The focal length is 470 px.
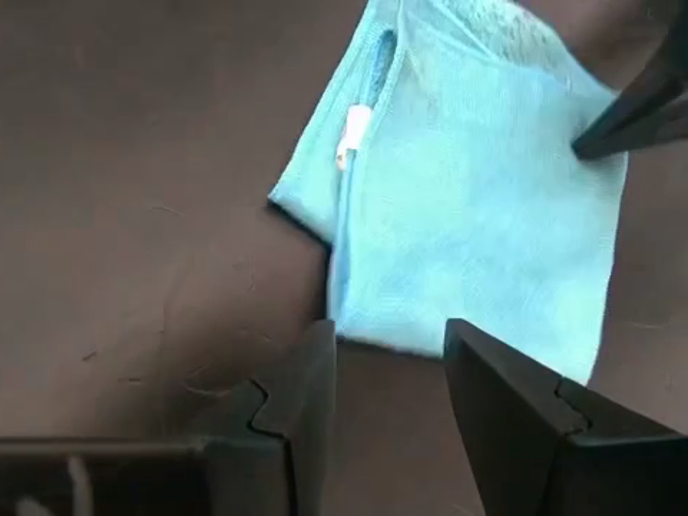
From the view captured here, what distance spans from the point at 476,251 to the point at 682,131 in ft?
0.35

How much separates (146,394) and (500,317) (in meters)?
0.15

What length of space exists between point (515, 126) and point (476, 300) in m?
0.09

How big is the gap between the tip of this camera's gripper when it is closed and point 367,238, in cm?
8.9

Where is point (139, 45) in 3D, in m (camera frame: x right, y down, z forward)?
(-0.083, -0.086, 0.189)

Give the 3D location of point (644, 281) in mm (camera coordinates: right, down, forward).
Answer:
(160, 13, 243)

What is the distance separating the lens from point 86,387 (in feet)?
0.53

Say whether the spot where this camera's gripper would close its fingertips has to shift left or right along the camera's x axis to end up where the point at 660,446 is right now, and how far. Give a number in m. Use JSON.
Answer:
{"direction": "right", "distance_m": 0.018}

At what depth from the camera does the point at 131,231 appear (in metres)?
0.17

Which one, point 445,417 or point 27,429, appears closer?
point 27,429

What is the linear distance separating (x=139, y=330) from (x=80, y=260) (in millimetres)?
33

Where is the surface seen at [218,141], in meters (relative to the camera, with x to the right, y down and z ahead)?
(-0.051, -0.048, 0.191)

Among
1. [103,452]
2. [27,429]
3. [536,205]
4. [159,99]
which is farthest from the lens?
[536,205]

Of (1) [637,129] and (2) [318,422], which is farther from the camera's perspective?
(1) [637,129]

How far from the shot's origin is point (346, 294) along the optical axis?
188 millimetres

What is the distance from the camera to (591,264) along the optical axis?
0.764ft

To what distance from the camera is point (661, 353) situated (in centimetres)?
23.7

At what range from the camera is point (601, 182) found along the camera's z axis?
0.24 meters

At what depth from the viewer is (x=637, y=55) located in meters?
0.27

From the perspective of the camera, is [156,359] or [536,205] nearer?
[156,359]

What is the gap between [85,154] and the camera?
0.575 ft

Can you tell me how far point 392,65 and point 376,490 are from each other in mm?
182

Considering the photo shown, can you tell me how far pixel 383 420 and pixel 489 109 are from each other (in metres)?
0.15

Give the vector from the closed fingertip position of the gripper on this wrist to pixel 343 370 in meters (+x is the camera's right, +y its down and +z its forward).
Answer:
(-0.012, 0.025, 0.079)

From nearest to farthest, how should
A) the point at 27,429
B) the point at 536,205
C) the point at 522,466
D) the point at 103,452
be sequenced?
the point at 103,452
the point at 522,466
the point at 27,429
the point at 536,205

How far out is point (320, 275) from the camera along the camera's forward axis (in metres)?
0.19

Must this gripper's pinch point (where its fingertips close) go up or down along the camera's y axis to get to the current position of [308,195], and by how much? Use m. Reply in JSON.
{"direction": "up", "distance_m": 0.046}
